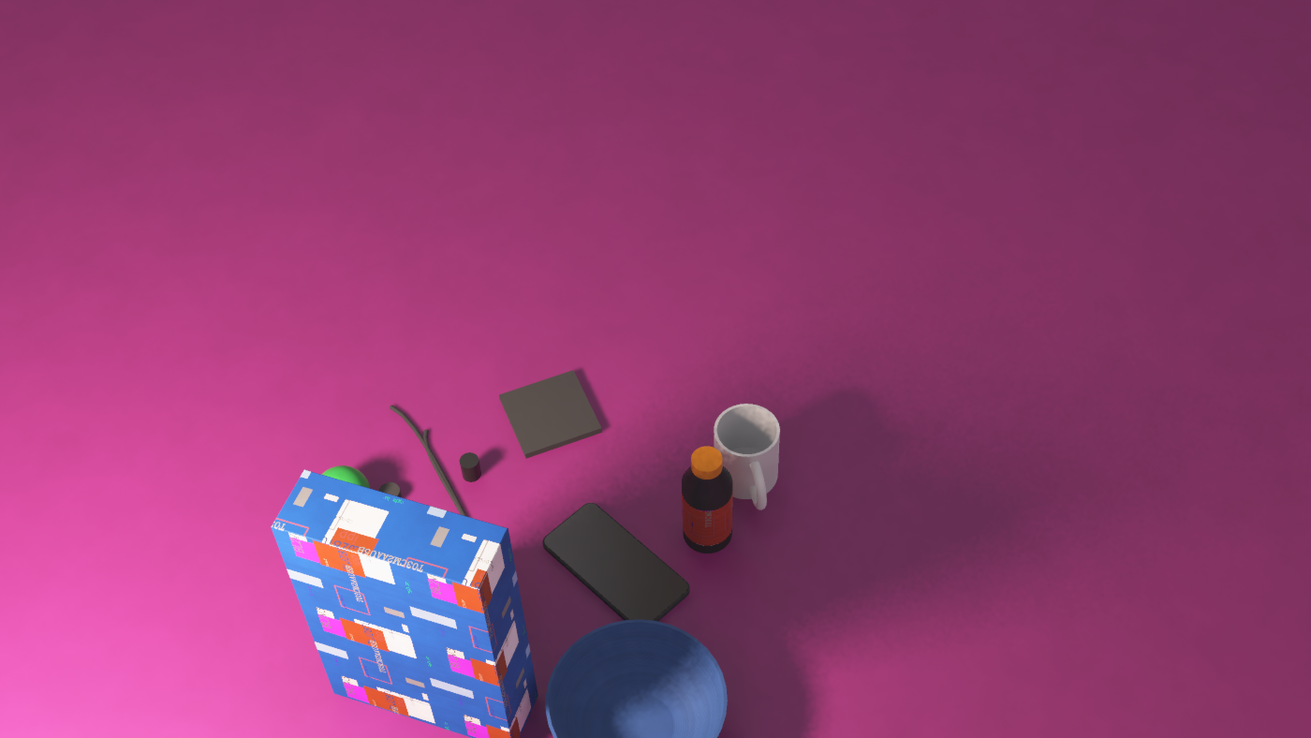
Seen from the camera, the tile at x=550, y=414 lies at a depth of 1.8 m.
Relative to the camera, the mug at x=749, y=438 sits at a depth of 1.8 m.
Along the camera's viewing axis, the box at x=410, y=606 is 1.4 m out.
The surface at x=530, y=89 lies at roughly 2.1 m from the camera.
For the surface at x=364, y=718 versus the surface at x=709, y=256, the deeper object is the surface at x=709, y=256.
